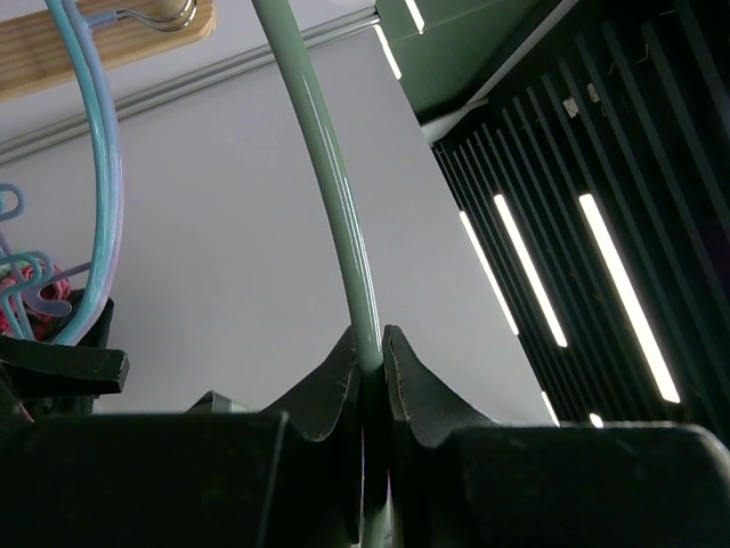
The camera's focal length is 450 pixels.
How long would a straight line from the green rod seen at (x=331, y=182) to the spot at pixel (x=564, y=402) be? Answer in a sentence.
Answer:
Between the green rod seen at (x=331, y=182) and the spot at pixel (x=564, y=402), the distance is 371cm.
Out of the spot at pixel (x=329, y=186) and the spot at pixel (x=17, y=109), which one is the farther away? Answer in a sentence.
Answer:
Of the spot at pixel (x=329, y=186) and the spot at pixel (x=17, y=109), the camera is farther from the spot at pixel (x=17, y=109).
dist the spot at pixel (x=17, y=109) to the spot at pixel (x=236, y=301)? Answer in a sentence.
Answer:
Between the spot at pixel (x=17, y=109) and the spot at pixel (x=236, y=301), the distance is 50cm.
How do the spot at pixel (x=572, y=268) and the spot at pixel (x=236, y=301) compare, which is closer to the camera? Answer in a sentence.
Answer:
In this photo, of the spot at pixel (x=572, y=268) and the spot at pixel (x=236, y=301), the one closer to the camera is the spot at pixel (x=236, y=301).
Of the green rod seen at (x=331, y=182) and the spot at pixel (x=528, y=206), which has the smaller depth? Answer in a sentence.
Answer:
Comparing the green rod seen at (x=331, y=182) with the spot at pixel (x=528, y=206), the nearer to the camera is the green rod seen at (x=331, y=182).
